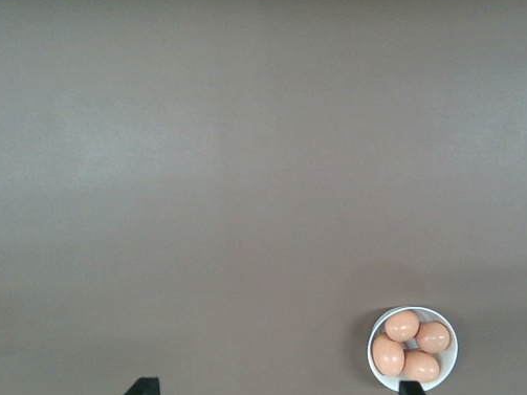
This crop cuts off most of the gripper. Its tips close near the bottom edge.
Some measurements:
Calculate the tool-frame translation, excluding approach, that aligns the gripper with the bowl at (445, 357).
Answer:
0.192 m to the right / 0.134 m down
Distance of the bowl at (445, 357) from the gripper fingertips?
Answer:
Roughly 0.422 m
